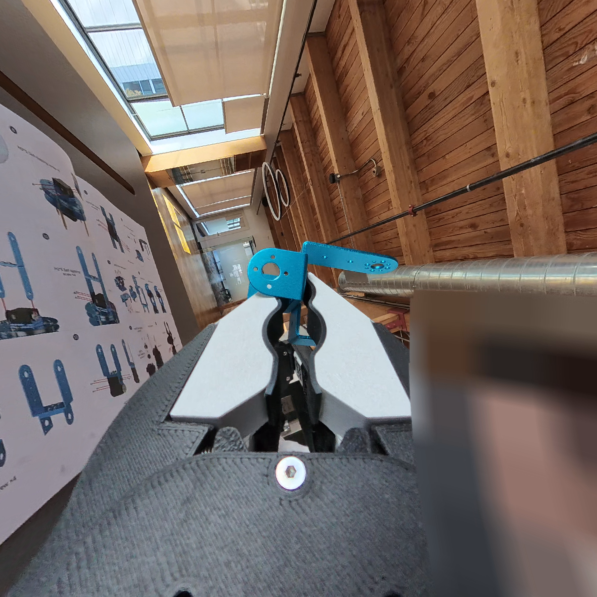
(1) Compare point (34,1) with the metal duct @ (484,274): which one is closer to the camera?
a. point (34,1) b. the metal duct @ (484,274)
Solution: b. the metal duct @ (484,274)
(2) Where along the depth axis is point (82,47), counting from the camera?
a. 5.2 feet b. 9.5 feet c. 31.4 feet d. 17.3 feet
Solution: b. 9.5 feet
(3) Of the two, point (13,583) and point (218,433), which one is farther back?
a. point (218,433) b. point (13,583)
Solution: b. point (13,583)
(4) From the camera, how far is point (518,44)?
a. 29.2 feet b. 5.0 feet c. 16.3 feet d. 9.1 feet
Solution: b. 5.0 feet
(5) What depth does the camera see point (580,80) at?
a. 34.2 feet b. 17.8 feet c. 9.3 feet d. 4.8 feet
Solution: d. 4.8 feet
